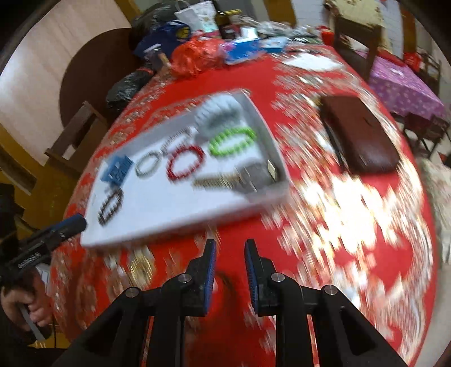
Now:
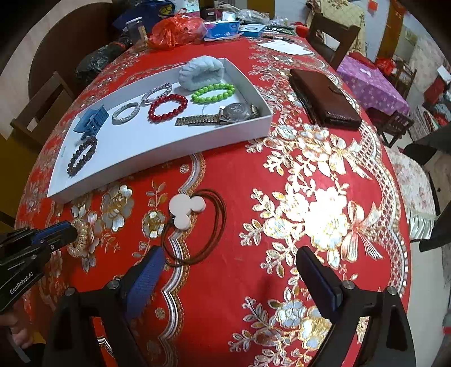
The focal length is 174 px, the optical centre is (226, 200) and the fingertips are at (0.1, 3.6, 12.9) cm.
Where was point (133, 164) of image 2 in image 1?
[151, 234]
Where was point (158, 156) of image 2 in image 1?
[175, 227]
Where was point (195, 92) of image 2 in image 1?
[212, 142]
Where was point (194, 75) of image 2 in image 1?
[208, 123]
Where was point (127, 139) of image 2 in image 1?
[149, 198]
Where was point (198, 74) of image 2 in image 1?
[213, 120]
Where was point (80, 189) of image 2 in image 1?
[109, 245]
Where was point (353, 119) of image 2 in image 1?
[390, 164]
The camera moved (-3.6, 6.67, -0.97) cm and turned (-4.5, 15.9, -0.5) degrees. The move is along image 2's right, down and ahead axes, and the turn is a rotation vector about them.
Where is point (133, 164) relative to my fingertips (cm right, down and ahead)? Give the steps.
In image 1: (151, 234)
Lens distortion: too large to triangulate
Depth ≈ 17.3 cm
Right of the camera ≈ -10.5 cm
Down from the camera ≈ -4.1 cm
Offset = (right, down, depth) − fingertips = (-10.5, -4.1, 17.3) − (0.1, 3.6, 12.9) = (-10.6, -7.7, 4.4) cm
Between the fingers? no
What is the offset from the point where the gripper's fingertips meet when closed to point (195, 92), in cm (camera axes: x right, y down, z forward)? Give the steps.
In image 1: (212, 142)
Lens distortion: too large to triangulate
Depth ≈ 23.5 cm
Right of the camera ≈ -5.0 cm
Down from the camera ≈ -17.1 cm
Offset = (right, down, depth) − fingertips = (-5.0, -17.1, 23.5) − (0.1, 3.6, 12.9) = (-5.1, -20.7, 10.6) cm
Between the fingers? no
